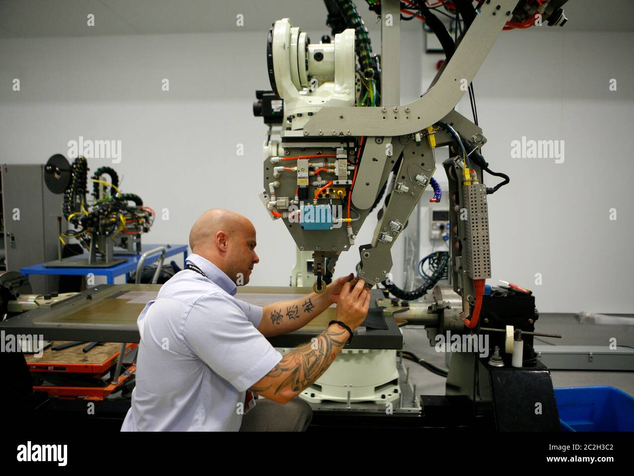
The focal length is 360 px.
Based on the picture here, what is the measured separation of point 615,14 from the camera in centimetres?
451

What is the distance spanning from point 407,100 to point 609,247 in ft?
11.5

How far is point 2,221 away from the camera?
476cm

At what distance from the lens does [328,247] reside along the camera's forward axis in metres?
1.59

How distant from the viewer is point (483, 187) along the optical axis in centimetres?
152

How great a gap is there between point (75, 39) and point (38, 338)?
5169 mm

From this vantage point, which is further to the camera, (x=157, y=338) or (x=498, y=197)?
(x=498, y=197)

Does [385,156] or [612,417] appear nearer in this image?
[385,156]

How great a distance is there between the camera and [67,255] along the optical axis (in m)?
5.02

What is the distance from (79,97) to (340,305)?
18.5ft

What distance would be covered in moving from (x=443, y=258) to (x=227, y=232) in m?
3.17

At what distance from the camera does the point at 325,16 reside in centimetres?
472

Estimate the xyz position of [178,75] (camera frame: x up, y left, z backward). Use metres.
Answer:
(2.30, 1.96, -5.14)

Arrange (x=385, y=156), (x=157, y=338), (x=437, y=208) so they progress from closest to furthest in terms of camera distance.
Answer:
1. (x=157, y=338)
2. (x=385, y=156)
3. (x=437, y=208)

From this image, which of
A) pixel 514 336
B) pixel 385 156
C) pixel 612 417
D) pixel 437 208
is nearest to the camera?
pixel 385 156

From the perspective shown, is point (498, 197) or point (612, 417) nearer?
point (612, 417)

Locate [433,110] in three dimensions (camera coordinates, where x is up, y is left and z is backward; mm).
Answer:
(521, -478, -1492)

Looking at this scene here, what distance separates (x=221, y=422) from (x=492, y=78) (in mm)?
5302

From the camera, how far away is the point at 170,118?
5.19m

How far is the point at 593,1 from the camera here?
4253 millimetres

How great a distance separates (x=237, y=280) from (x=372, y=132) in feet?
2.85

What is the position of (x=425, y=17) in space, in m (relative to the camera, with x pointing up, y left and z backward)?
(1.00, -0.49, -1.65)

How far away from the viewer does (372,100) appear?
1.72 meters
